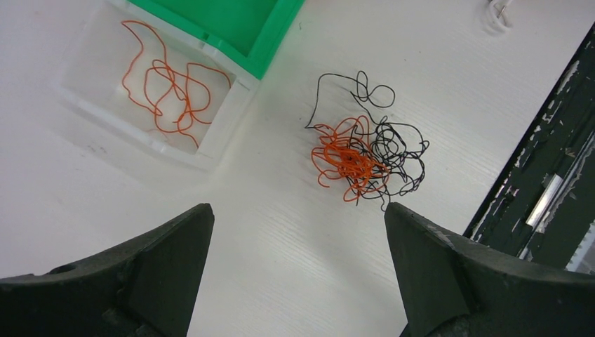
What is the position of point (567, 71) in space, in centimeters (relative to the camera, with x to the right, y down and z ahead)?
(32.4, -11.9, 36.6)

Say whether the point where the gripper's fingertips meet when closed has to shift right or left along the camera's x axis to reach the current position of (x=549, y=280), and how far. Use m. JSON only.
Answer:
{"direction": "right", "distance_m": 0.046}

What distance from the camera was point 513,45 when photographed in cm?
36.8

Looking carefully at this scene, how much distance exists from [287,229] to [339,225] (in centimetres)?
6.5

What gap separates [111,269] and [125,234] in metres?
0.374

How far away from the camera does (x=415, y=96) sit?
1.226 feet

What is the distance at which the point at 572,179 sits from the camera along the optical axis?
364 millimetres

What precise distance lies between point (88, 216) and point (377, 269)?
379 millimetres

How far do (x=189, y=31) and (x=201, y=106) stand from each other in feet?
0.320

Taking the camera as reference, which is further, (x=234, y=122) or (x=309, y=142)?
(x=309, y=142)

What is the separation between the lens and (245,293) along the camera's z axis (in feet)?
1.260

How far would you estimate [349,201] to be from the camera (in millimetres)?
378

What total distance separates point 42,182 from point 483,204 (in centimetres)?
56.7

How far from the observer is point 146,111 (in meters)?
0.383

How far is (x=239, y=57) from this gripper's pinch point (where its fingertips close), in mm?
233

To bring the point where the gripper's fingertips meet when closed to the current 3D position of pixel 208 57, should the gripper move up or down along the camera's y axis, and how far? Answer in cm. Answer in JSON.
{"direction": "up", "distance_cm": 13.5}

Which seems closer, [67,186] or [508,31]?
[508,31]

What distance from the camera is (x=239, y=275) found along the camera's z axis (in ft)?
1.260

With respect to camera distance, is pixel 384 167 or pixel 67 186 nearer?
pixel 384 167

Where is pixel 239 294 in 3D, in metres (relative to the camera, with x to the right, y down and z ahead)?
(-0.080, 0.159, 0.384)

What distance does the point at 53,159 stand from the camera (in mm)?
394

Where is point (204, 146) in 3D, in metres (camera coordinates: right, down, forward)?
(-0.110, -0.026, 0.341)

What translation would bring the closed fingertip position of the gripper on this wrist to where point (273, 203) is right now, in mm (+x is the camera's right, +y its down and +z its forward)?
(-33, 25, 232)

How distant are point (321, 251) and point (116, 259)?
12.54 inches

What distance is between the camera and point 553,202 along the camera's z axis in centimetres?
36.5
